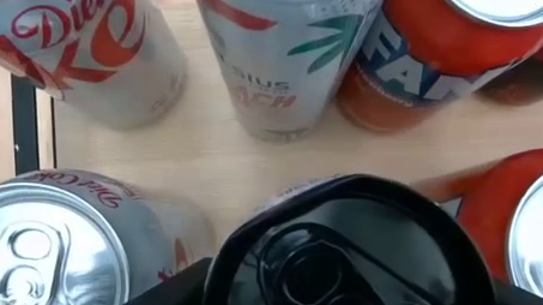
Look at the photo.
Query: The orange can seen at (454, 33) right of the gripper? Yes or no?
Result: yes
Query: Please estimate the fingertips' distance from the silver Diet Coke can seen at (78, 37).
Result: 4.2 inches
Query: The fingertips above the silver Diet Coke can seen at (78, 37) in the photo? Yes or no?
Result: no
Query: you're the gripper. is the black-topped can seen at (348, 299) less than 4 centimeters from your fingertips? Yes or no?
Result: yes
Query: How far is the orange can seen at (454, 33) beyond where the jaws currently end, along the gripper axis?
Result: 1.3 inches
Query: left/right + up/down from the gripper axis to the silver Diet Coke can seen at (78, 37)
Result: 3.1 inches to the left; 2.4 inches up
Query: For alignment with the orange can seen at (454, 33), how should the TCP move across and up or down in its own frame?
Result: 1.5 inches to the right; 2.5 inches up
